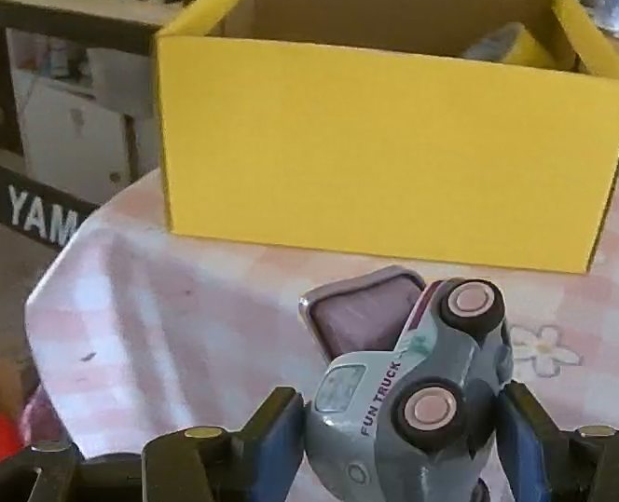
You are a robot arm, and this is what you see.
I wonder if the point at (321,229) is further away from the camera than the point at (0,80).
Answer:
no
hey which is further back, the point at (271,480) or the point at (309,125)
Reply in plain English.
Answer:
My answer is the point at (309,125).
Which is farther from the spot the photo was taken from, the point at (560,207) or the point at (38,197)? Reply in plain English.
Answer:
The point at (38,197) is further.
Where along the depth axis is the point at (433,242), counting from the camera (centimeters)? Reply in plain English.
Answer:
I'd estimate 35.6 cm.
